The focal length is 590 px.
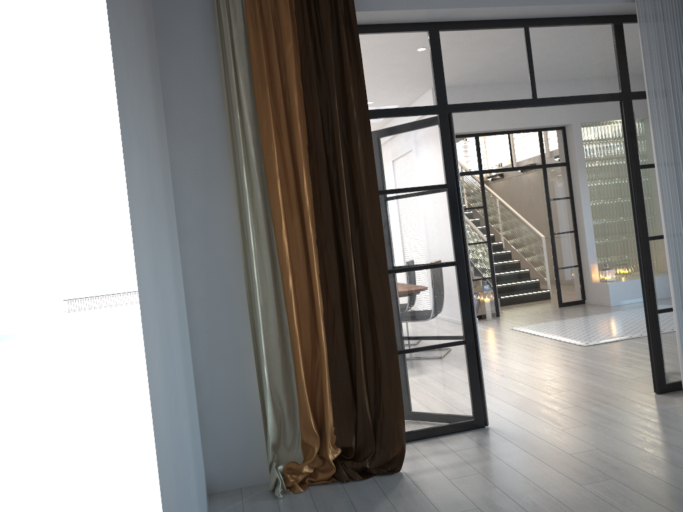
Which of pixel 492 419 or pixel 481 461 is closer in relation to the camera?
pixel 481 461

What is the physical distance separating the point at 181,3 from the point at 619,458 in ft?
11.5

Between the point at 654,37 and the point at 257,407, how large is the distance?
11.6ft

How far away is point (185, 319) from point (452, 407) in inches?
72.3

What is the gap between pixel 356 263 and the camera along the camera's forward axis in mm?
3430

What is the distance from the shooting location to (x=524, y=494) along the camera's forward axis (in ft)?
9.42

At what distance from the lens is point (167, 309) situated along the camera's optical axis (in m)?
2.20

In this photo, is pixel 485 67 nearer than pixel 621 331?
Yes

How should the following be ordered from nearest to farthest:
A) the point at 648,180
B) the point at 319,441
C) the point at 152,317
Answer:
the point at 152,317 → the point at 319,441 → the point at 648,180

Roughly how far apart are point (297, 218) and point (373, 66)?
46.7 inches

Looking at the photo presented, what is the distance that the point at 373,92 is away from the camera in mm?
3823

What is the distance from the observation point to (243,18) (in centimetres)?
342

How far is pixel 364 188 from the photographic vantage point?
11.2 feet

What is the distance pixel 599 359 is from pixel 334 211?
3337 mm

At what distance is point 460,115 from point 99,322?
11721 millimetres

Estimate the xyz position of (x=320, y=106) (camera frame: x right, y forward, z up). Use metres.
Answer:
(-0.12, 3.47, 0.79)

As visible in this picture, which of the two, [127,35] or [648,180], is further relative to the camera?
[648,180]

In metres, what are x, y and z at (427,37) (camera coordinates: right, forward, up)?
(0.57, 3.91, 1.35)

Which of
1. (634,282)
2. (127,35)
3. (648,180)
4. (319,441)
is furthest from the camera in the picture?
(634,282)

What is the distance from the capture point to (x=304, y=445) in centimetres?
333

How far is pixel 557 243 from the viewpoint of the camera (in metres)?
8.88

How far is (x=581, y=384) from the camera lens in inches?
183

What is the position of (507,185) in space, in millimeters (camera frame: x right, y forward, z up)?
(3871, 13809, 1282)
